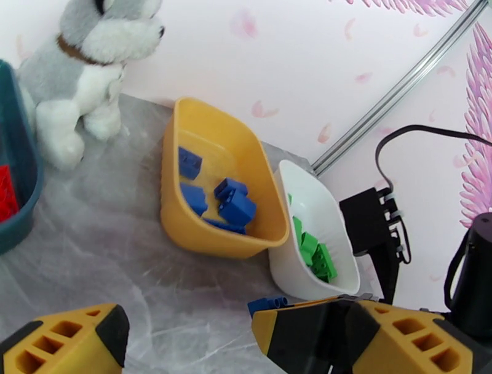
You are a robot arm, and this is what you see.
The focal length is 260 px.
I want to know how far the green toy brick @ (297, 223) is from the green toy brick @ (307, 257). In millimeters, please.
57
